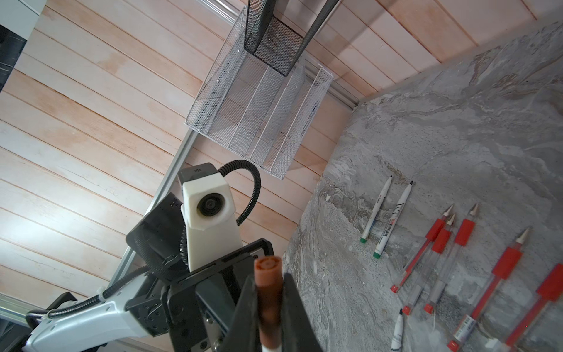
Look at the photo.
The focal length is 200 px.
**Question:** how much do we shift the wrist sideways to center the fingers on the brown cap near x=268, y=298
Report lengths in mm. Roughly is fine.
**Answer:** right: 1

